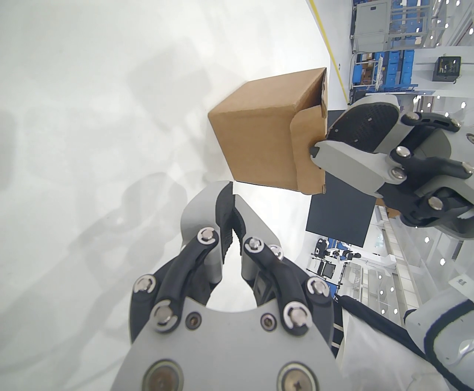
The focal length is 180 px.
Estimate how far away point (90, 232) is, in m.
0.098
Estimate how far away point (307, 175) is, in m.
0.152
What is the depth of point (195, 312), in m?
0.061
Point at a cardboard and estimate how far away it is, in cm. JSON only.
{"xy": [267, 125], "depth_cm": 13.5}
